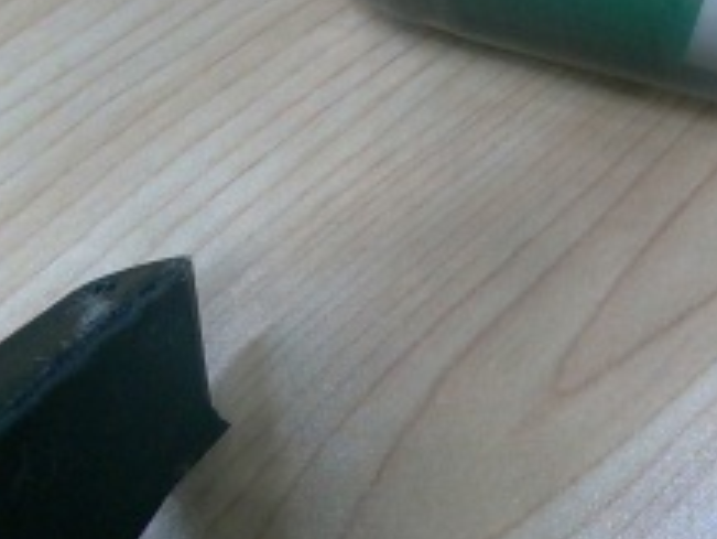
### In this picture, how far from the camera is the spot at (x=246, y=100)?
about 12.5 cm

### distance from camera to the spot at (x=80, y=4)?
about 13.8 cm

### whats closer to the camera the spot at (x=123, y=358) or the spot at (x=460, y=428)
the spot at (x=123, y=358)

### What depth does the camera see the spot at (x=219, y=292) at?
about 11.1 cm

